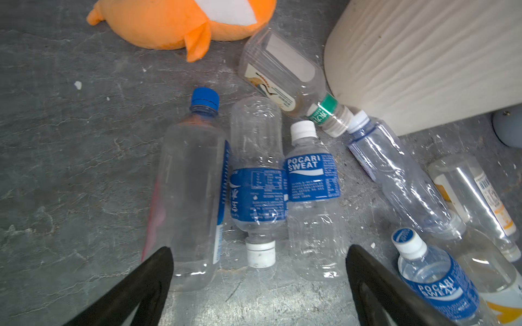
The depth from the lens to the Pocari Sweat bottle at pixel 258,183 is 7 inches.
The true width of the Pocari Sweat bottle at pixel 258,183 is 2 inches.
